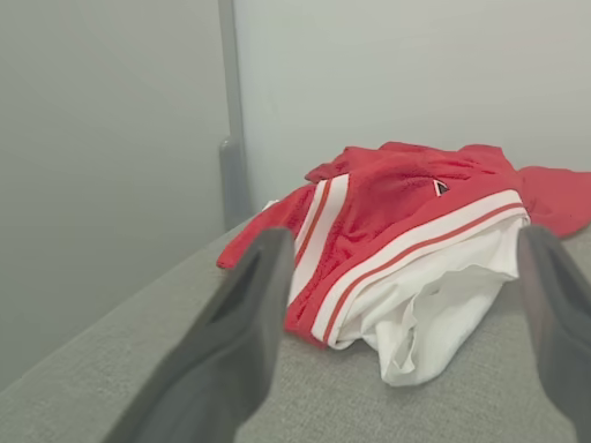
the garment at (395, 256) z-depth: 32.2 centimetres
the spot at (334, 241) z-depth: 36.0 centimetres
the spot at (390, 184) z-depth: 36.5 centimetres
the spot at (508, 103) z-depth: 66.2 centimetres
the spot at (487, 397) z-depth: 27.6 centimetres
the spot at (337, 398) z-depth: 29.3 centimetres
